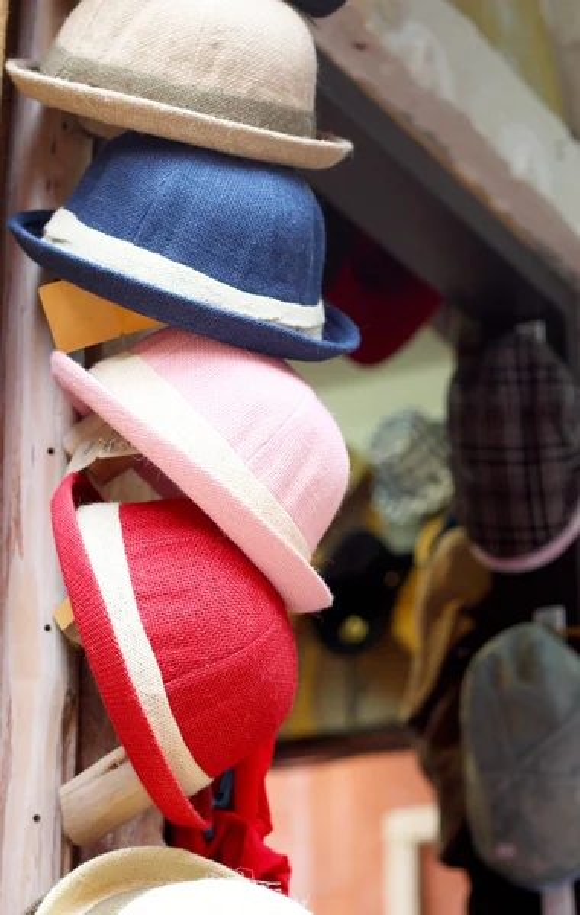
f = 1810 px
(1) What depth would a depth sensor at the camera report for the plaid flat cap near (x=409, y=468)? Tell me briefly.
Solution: That's 9.5 feet.
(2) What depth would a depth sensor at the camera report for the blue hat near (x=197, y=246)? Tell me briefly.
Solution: That's 4.3 feet.
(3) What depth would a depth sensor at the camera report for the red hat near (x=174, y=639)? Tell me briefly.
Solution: That's 4.1 feet.
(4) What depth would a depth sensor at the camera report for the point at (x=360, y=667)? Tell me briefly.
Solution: That's 10.2 feet.
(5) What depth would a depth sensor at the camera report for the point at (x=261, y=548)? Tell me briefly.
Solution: That's 4.3 feet.
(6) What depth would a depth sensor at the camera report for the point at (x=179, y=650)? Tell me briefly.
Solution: That's 4.1 feet.
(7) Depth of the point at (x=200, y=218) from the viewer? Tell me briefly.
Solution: I'd estimate 4.3 feet.
